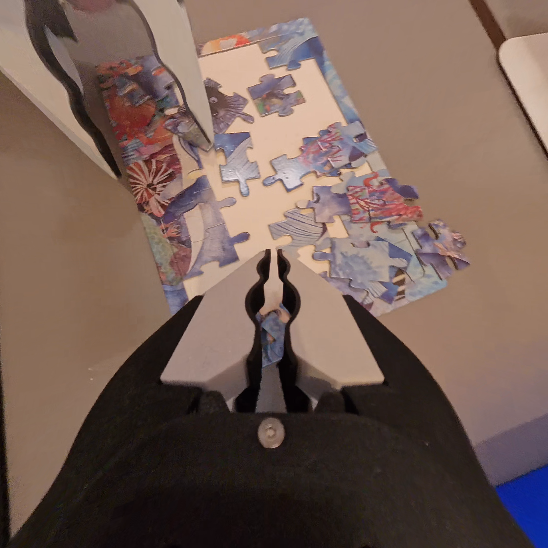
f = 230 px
<question>does the beige tabletop located at [444, 133] sit further than 38 centimetres away from the lens</question>
<answer>no</answer>
<question>is the camera less than 40 centimetres away from the red-and-white starburst located at [148, 185]</question>
<answer>yes</answer>
<question>Less than 7 centimetres between the lens and pixel [102, 341]?</question>
<answer>no</answer>
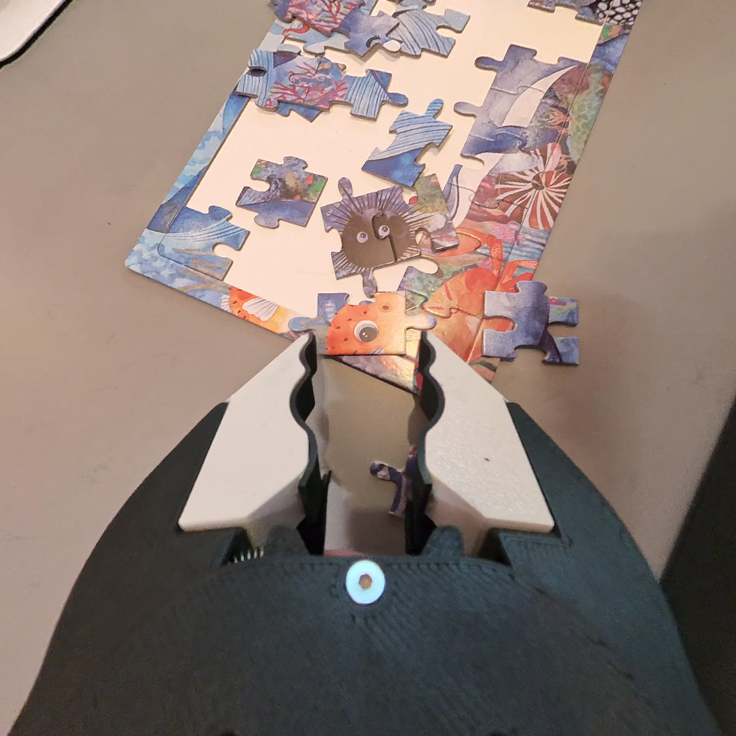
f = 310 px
<question>does pixel [75, 140] sit further than 41 centimetres away from the lens</question>
<answer>no</answer>
<question>is the camera less than 10 centimetres away from the puzzle board located at [278, 255]</question>
<answer>no</answer>
<question>Less than 30 centimetres between the lens and pixel [394, 340]?</question>
<answer>yes</answer>
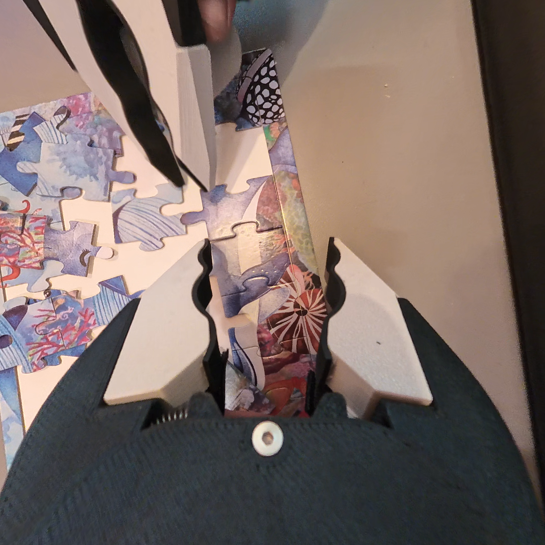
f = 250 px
<question>does pixel [90, 388] sit further than 9 centimetres away from the lens</question>
<answer>no</answer>
<question>is the camera less than 10 centimetres away from the cream puzzle board located at [246, 149]</question>
<answer>no</answer>
<question>Less than 5 centimetres between the lens and pixel [425, 359]?</question>
<answer>no</answer>
